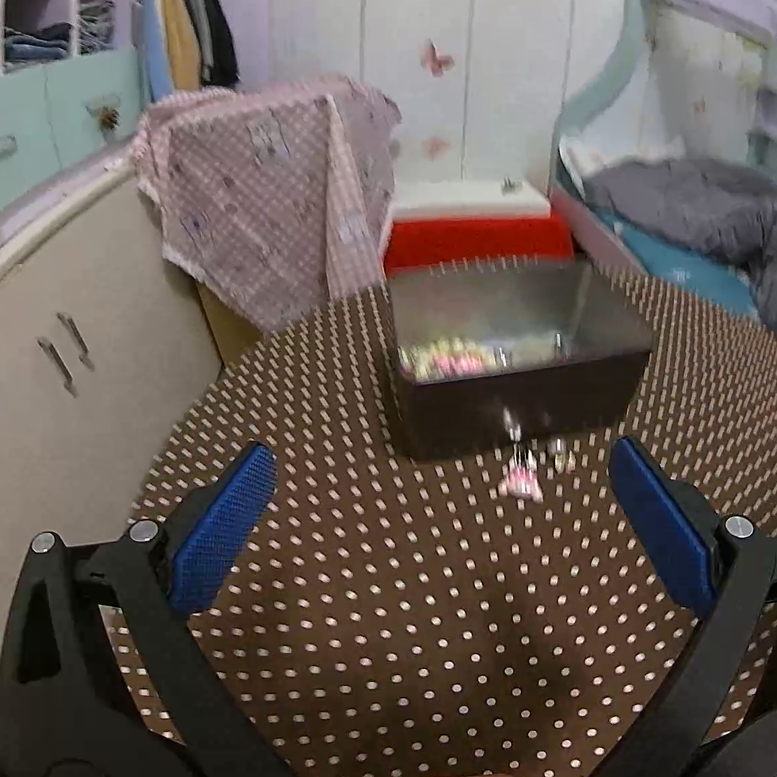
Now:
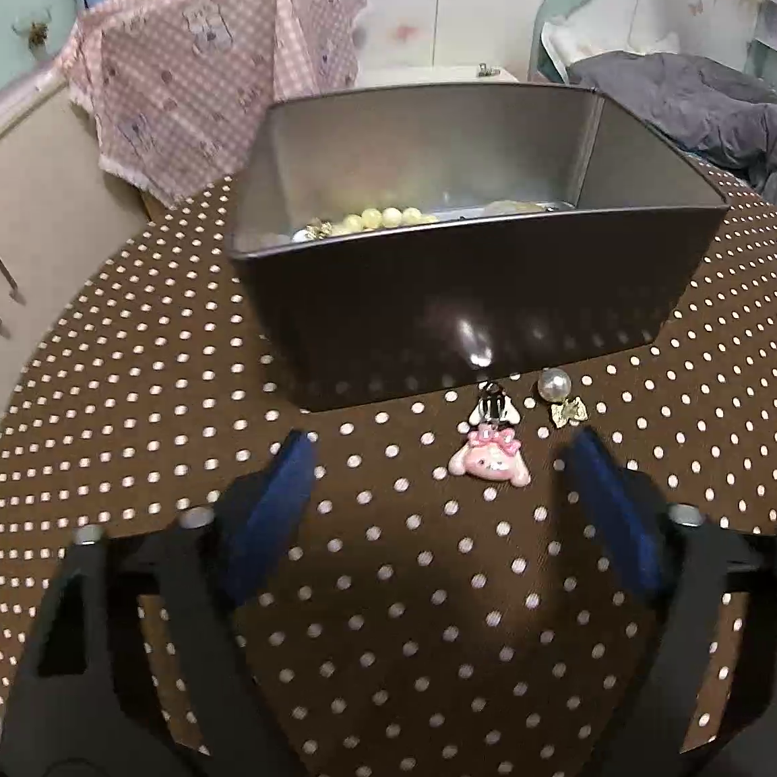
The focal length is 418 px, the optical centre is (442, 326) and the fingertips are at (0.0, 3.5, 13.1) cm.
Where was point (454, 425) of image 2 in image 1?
[500, 467]
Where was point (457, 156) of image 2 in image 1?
[498, 309]
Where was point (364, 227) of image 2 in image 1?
[440, 352]
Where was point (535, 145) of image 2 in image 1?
[548, 298]
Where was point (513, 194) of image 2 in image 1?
[534, 328]
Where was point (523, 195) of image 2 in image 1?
[541, 328]
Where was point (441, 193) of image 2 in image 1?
[488, 329]
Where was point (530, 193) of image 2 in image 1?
[545, 325]
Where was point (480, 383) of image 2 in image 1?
[514, 445]
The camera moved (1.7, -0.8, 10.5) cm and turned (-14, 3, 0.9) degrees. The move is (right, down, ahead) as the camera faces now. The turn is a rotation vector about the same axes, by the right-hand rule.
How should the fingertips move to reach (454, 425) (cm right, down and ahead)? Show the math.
In image 1: (500, 467)
Lens distortion: too large to triangulate
Estimated depth: about 12.8 cm
Right of the camera = (x - centre x) * depth / focal length = (454 - 442) * 12.8 / 418 = 0.4 cm
Down from the camera = (y - centre y) * depth / focal length = (425 - 326) * 12.8 / 418 = 3.0 cm
From the fingertips = (right, down, depth) - fingertips = (0.4, 3.0, 12.8) - (0.0, 3.5, 13.1) = (0.4, -0.5, -0.3) cm
If I closed now, would that point be between the fingertips? yes
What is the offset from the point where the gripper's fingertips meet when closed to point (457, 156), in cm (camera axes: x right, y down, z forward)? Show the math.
In image 1: (498, 309)
Lens distortion: too large to triangulate
Estimated depth: about 16.8 cm
Right of the camera: about 0.7 cm
Down from the camera: about -7.2 cm
From the fingertips = (right, down, depth) - fingertips = (0.7, -7.2, 16.8) - (0.0, 3.5, 13.1) = (0.7, -10.7, 3.7) cm
If I closed now, would that point be between the fingertips? no
